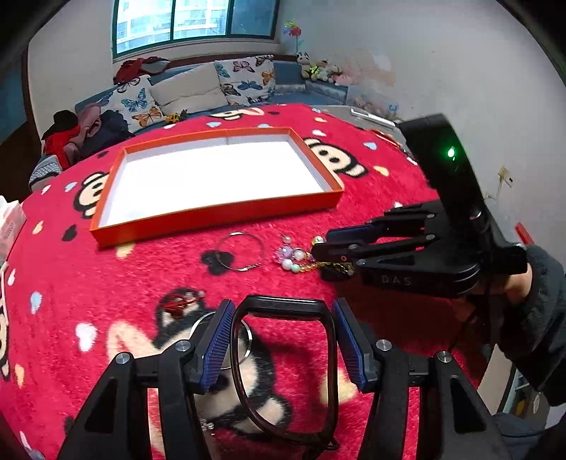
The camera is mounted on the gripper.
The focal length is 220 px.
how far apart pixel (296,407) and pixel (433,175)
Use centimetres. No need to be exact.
Roughly 18 centimetres in a straight line.
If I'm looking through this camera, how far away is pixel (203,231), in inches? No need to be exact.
9 inches, roughly.
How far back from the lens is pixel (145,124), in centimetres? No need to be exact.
The camera is 111 centimetres from pixel (145,124).
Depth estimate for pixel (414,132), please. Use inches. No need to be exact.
It's roughly 3 inches from the lens.
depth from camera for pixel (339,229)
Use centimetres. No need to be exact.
It's 21 centimetres away.
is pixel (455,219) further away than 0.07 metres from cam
Yes.
